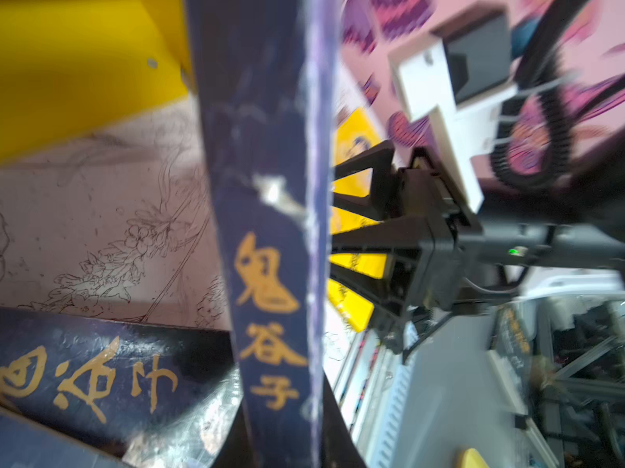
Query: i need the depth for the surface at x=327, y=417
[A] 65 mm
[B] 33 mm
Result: A
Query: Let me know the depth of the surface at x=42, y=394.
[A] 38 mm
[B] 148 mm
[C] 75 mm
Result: B
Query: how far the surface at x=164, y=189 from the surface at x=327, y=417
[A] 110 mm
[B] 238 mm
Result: B
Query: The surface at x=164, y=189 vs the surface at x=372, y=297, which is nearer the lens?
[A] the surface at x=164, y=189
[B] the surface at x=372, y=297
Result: B
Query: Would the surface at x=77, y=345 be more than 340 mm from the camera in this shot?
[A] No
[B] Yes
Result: A
